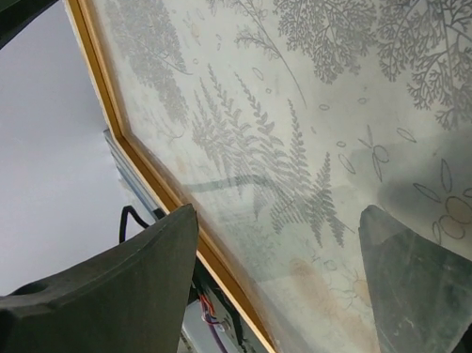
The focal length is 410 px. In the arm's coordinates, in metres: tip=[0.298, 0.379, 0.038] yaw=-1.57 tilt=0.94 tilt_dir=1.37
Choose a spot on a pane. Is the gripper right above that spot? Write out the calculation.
Pane: at (394, 71)
Where the gripper would land: (343, 176)
Offset right in the image ≈ 0.015 m
Offset up in the image ≈ 0.053 m
Image right, in the arm's axes = (cos(yaw), sin(yaw)) = (cos(-1.57), sin(-1.57)) = (0.001, -1.000)
Image up, in the arm's axes = (-sin(yaw), cos(yaw)) = (1.000, 0.001)
Move = offset right · image right + offset up · image up = 0.015 · (0.001, -1.000) + 0.053 · (1.000, 0.001) = (0.053, -0.015) m
New position = tip + move = (0.298, 0.379) + (0.053, -0.015) = (0.351, 0.364) m
Distance to move = √(0.053² + (-0.015)²) = 0.055 m
Lined up (within 0.02 m)? 0.055 ≥ 0.02, so no
